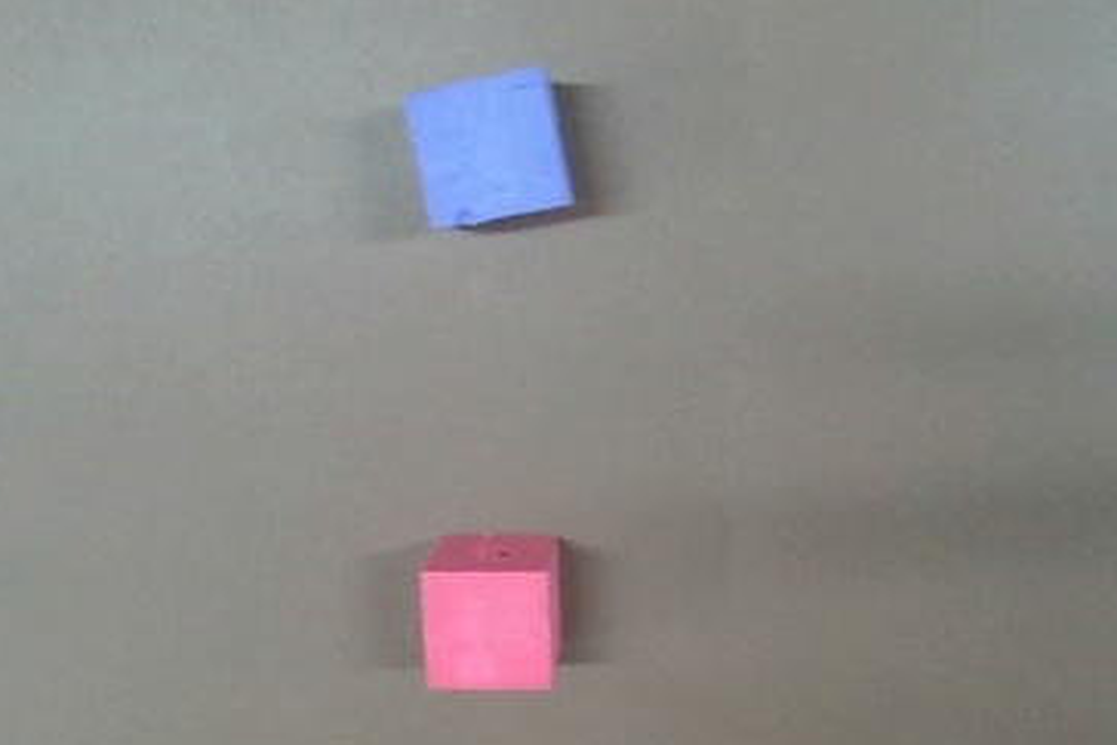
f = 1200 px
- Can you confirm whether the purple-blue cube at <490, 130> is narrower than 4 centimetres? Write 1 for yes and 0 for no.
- 0
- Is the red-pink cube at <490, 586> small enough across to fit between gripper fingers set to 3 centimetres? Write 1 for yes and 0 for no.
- 0
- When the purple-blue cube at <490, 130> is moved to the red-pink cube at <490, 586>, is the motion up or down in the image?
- Down
